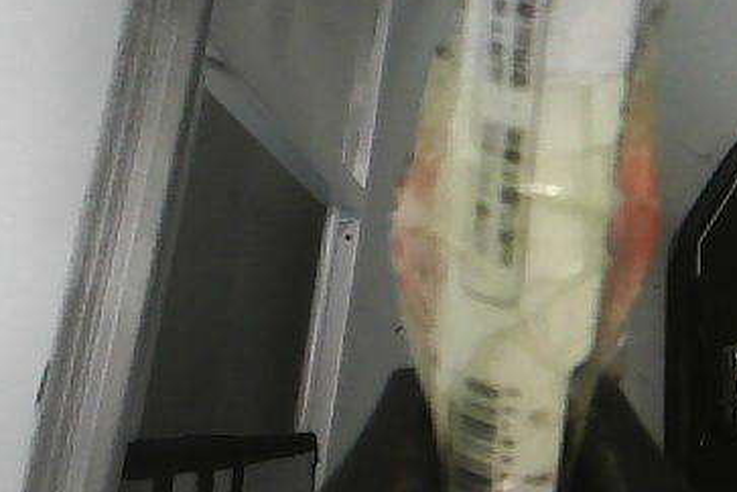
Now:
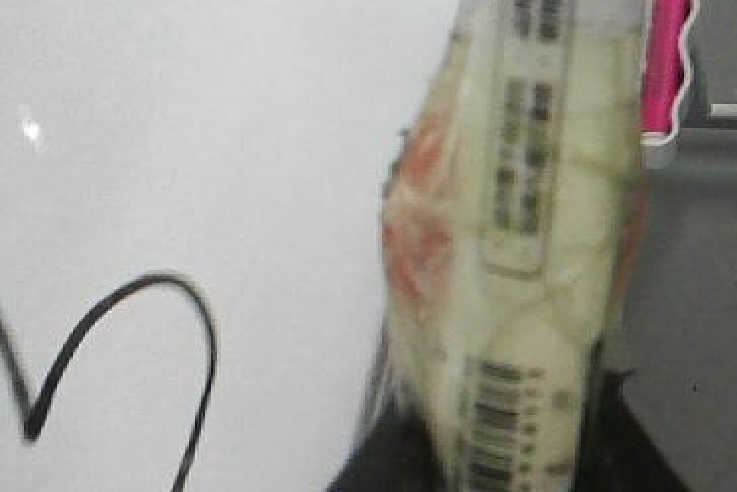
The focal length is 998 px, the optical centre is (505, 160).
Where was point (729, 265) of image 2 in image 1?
hidden
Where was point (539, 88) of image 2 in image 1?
moved
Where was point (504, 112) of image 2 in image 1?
moved
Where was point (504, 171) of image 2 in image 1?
moved
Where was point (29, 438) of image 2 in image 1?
out of view
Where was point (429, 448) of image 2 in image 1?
on the gripper
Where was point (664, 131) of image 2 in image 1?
out of view
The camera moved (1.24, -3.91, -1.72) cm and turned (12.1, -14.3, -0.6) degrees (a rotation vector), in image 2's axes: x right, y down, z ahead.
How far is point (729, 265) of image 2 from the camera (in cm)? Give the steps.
Same point in image 1: hidden, so can't triangulate
Estimated depth ≈ 116.7 cm
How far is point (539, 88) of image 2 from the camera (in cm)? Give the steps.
Same point in image 1: it moved, so can't triangulate
Estimated depth ≈ 8.5 cm
